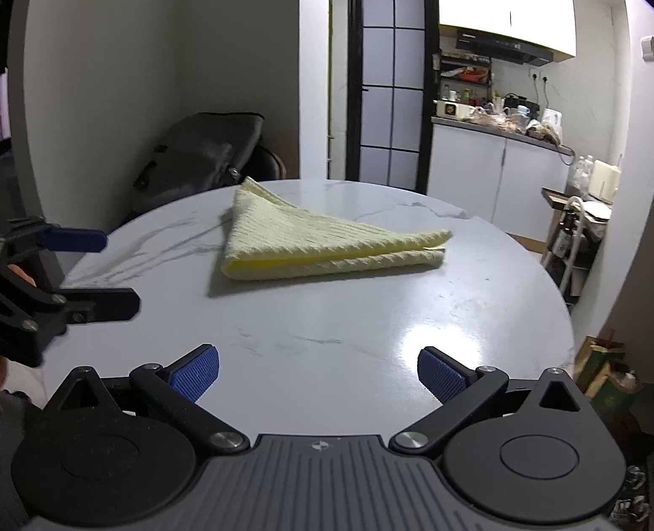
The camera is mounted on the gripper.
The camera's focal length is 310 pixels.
As the crow flies, the dark bag at pixel 206,153 to pixel 369,273 is 69.0 centimeters.
In camera coordinates, the dark bag at pixel 206,153 has a depth of 78.0 centimeters.
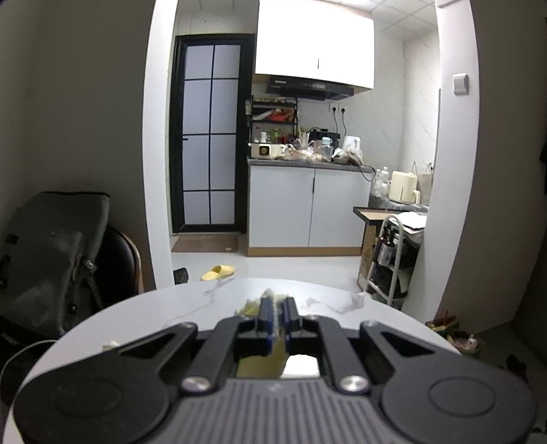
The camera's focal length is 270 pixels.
As the crow flies, the metal rack at pixel 399,250 to the dark backpack at pixel 50,261 is 134.7 centimeters.
In camera coordinates, pixel 207,74 has a depth of 211.5 centimeters.
